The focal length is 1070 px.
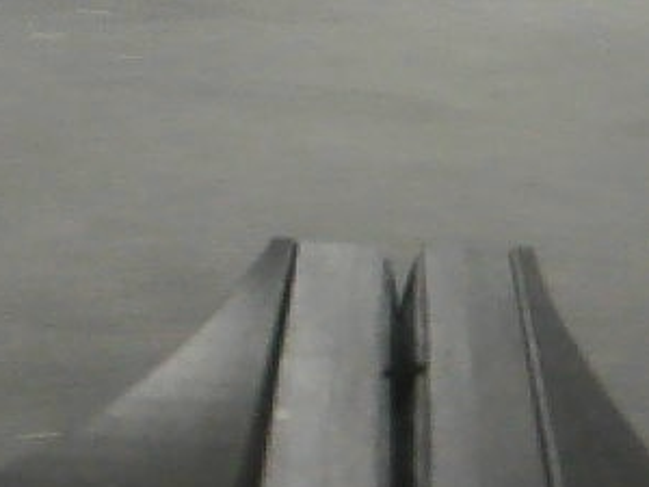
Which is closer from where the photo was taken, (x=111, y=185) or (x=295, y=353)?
(x=295, y=353)

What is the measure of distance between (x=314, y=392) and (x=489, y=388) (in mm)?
15

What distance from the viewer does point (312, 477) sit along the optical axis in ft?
0.282

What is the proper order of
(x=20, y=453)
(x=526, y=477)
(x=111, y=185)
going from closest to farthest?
(x=526, y=477) → (x=20, y=453) → (x=111, y=185)

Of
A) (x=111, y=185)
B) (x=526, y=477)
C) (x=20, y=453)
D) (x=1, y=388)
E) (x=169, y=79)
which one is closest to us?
(x=526, y=477)

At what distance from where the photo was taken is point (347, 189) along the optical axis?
529 millimetres

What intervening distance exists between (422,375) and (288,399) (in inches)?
0.47

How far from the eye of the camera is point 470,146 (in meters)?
0.589

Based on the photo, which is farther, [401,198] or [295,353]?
[401,198]

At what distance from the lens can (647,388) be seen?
0.390 meters

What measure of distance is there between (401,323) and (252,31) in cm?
67.6

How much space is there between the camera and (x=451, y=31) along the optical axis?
78.7cm

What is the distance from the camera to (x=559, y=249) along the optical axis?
48.2 cm

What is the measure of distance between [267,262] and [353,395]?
0.027 m

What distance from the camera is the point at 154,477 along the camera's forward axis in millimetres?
81

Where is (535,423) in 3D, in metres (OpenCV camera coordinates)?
(0.017, 0.015, 0.091)

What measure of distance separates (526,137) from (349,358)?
52.1cm

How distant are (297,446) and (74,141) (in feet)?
1.637

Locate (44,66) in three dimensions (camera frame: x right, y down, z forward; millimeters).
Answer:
(-175, -111, 669)

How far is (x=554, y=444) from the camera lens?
88mm

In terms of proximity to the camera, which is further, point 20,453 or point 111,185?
point 111,185

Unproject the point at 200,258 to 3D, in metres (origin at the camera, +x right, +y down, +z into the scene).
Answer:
(-0.052, 0.006, 0.459)

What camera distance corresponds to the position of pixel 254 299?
0.363 feet
